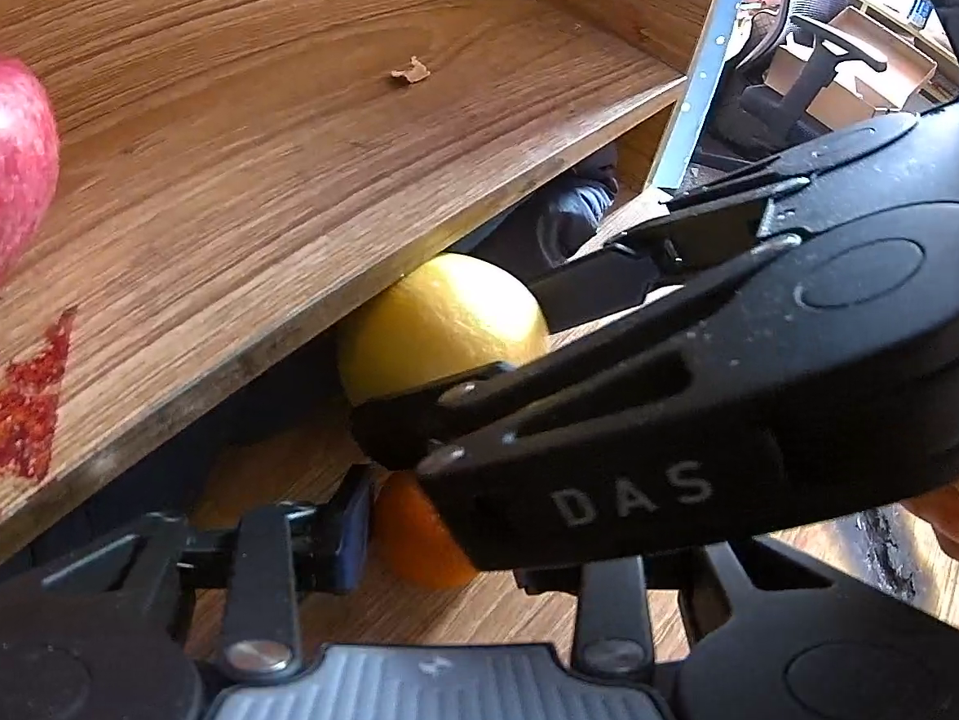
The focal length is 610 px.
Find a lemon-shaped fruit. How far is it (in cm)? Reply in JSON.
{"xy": [456, 314], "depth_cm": 14.9}
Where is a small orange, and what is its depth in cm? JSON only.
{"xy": [411, 539], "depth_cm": 14.4}
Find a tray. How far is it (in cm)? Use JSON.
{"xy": [216, 37], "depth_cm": 17.2}
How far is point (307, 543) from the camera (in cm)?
10.3
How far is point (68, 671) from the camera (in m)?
0.049
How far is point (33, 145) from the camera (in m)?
0.099
